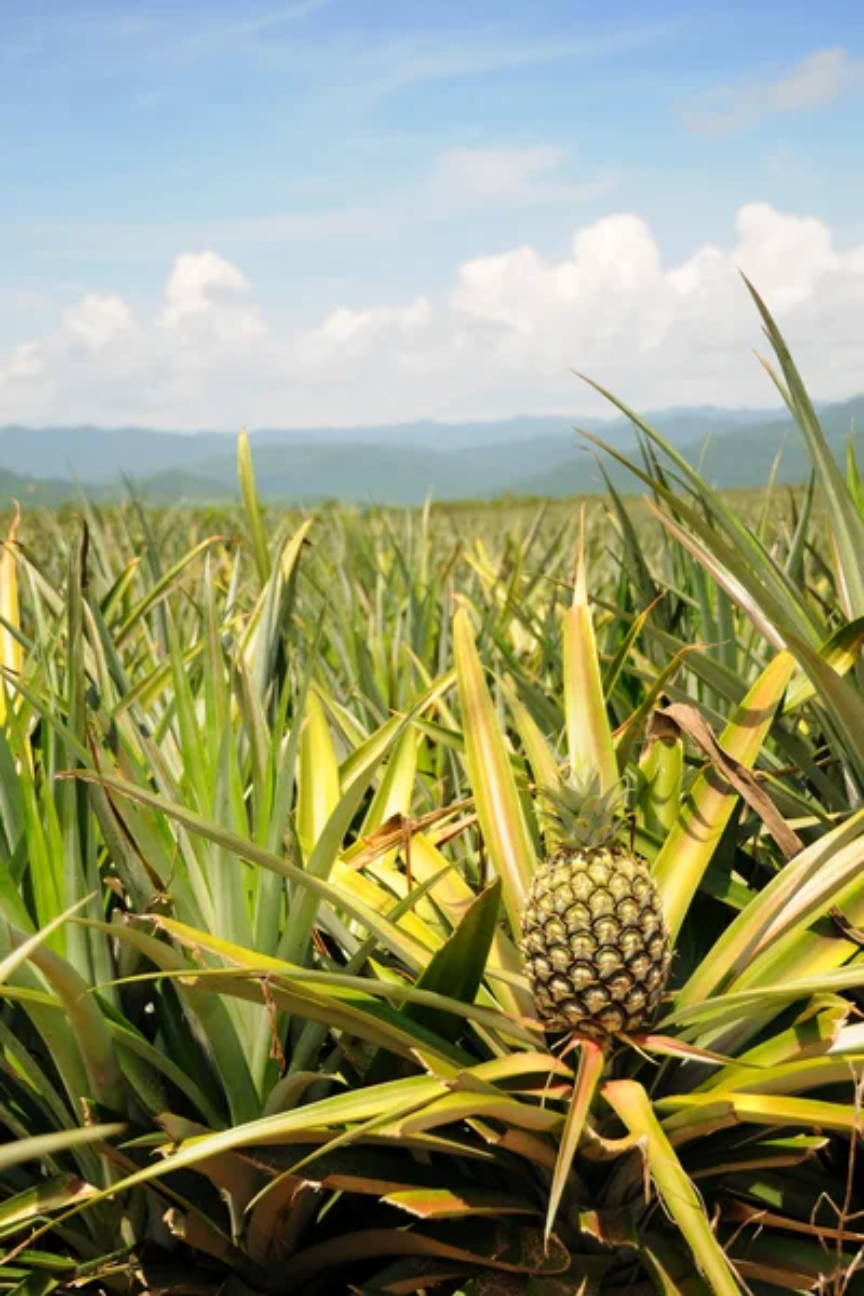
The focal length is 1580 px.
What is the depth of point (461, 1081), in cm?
116.8
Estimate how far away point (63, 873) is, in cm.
135.9
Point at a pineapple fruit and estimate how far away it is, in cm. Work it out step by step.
Pixel: (592, 925)
Endpoints: (582, 789), (603, 1042)
Apparent size = sqrt((603 - 582)**2 + (1042 - 789)**2) = 254 px
Actual size ~ 20.4 cm
Distance from the camera = focal length * actual size / apparent size = 1580 * 20.4 / 254 = 126.9 cm
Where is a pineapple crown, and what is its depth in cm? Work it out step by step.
Pixel: (586, 811)
Endpoints: (543, 811), (623, 817)
Apparent size = sqrt((623 - 543)**2 + (817 - 811)**2) = 80 px
Actual size ~ 6.6 cm
Distance from the camera = focal length * actual size / apparent size = 1580 * 6.6 / 80 = 130.3 cm
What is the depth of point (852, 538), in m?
1.569
